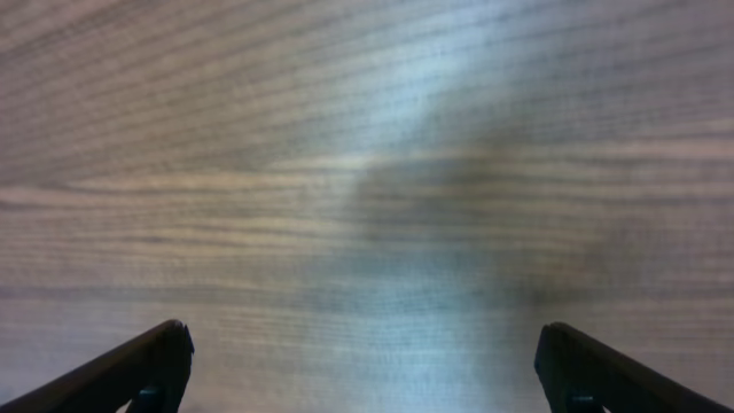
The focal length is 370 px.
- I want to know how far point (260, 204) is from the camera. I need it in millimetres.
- I'd say 207 millimetres.
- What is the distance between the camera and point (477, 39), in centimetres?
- The camera is 16.4 centimetres from point (477, 39).
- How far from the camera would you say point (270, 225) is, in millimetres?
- The camera is 209 millimetres from point (270, 225).
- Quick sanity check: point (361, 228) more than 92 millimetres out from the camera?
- yes
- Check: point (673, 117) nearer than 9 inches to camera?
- yes
